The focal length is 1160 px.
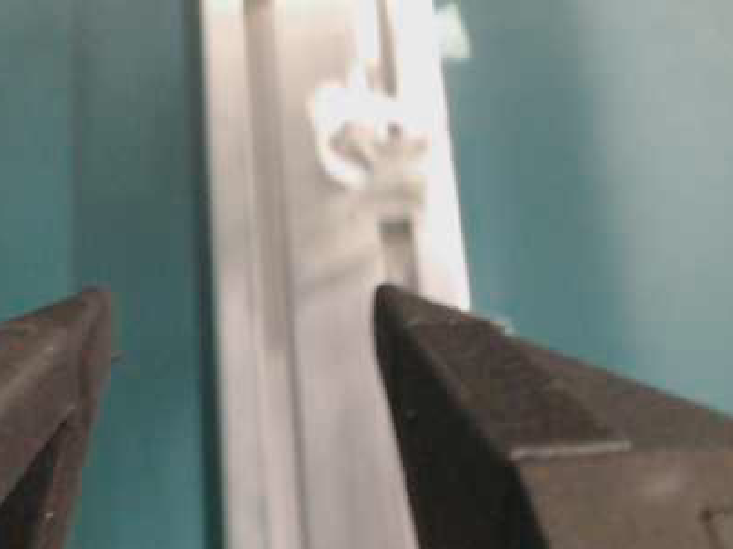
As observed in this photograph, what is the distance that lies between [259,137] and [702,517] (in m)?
0.230

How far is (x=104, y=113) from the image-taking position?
0.325 meters

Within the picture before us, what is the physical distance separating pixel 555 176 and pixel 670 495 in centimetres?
23.3

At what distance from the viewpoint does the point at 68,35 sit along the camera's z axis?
0.334 m

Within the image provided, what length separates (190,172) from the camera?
1.040 feet

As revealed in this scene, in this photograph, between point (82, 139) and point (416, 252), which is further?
point (82, 139)

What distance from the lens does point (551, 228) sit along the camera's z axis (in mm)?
306

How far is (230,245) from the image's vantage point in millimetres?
290

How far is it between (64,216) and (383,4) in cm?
10.4

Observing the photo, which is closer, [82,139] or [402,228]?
[402,228]

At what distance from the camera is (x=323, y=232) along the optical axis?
11.41 inches

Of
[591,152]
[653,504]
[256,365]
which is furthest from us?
[591,152]

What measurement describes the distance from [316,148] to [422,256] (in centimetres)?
4.0

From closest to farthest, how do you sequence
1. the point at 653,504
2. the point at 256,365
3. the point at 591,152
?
the point at 653,504, the point at 256,365, the point at 591,152

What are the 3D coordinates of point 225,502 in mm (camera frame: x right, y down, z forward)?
(-33, 54, 274)

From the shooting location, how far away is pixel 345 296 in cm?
28.6

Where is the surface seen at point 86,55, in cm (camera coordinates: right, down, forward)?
(-8.1, -6.4, 33.1)

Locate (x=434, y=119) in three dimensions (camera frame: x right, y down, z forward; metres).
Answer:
(0.017, -0.039, 0.291)

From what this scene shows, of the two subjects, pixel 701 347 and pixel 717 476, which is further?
pixel 701 347

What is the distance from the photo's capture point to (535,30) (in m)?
0.325

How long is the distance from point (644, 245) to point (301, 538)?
0.376 ft

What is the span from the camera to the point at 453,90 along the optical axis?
0.321m

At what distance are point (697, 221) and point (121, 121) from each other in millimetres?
157
